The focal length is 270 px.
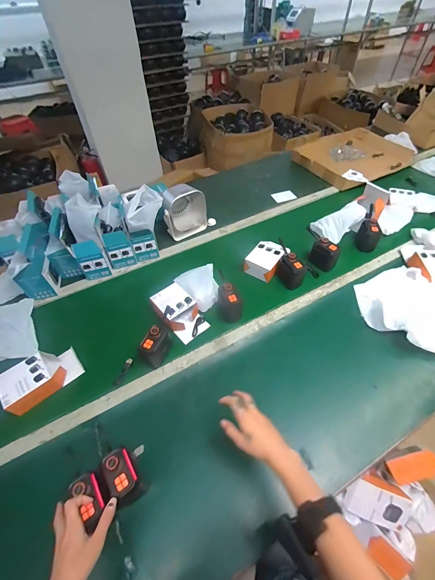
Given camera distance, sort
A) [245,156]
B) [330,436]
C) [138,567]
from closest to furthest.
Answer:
[138,567]
[330,436]
[245,156]

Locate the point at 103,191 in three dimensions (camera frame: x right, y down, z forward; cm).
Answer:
(-43.0, -37.1, 100.7)

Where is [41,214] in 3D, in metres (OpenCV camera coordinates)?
(-0.639, -0.273, 0.966)

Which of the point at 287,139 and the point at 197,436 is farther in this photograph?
the point at 287,139

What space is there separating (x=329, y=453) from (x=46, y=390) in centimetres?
72.0

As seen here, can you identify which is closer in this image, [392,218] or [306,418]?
[306,418]

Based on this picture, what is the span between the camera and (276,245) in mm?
972

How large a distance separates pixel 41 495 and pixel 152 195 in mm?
892

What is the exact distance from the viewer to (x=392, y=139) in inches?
63.65

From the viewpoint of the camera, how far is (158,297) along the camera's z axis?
82.0cm

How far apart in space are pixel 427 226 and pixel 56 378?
1.490 meters

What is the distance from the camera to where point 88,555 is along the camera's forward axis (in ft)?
1.337

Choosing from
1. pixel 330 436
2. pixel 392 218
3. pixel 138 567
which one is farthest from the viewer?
pixel 392 218

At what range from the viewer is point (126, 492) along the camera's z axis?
0.492 m

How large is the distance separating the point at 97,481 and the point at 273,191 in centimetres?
127.4

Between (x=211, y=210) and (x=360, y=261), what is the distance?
0.648 m

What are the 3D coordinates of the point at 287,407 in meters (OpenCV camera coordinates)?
(0.175, 0.296, 0.671)

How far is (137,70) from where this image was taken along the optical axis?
2.201m

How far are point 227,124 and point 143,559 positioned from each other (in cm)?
273.2

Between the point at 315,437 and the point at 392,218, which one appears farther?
the point at 392,218

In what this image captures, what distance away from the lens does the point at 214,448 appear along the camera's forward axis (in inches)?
24.45

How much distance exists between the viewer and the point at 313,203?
1225mm

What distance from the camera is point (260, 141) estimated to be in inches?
87.42
